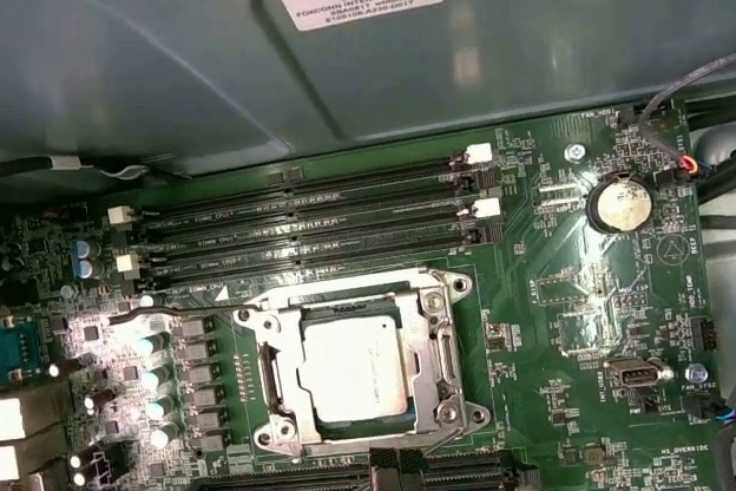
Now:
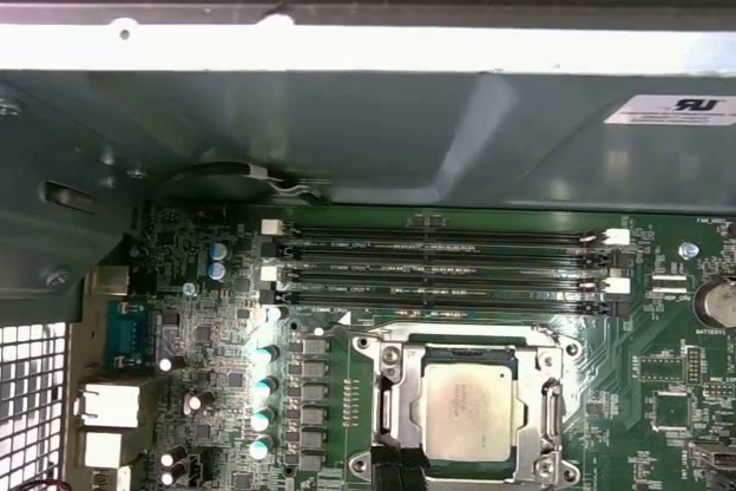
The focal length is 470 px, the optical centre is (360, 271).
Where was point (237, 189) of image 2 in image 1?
[75, 182]
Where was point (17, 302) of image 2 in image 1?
out of view
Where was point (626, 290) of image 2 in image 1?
[496, 212]
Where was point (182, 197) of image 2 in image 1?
[36, 201]
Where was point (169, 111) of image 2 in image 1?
out of view
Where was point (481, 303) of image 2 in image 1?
[356, 253]
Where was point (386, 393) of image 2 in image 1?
[272, 363]
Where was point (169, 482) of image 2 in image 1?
[82, 482]
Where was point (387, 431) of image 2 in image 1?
[281, 400]
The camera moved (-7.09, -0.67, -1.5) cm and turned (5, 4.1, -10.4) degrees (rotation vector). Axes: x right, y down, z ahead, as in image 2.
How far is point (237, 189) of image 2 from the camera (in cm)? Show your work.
Match in image 1: (75, 182)
Lens distortion: small
Corrected for the turn = (75, 182) rotated by (-5, -4.1, 10.4) degrees = (51, 166)
Shift in x = 51 − 237 = -186 px
Pixels from centre = 51 − 360 = -309 px
Depth = (focal length × move right − pixels from centre × move ahead) / shift = (470 × (-7.09) − (-309) × (-1.5)) / (-186) = (-3332.3 − 463.5) / (-186) = -3795.8 / (-186) = 20.4 cm
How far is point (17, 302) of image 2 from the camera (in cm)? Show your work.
Match in image 1: out of view, so can't triangulate
Estimated depth ≈ 15.7 cm
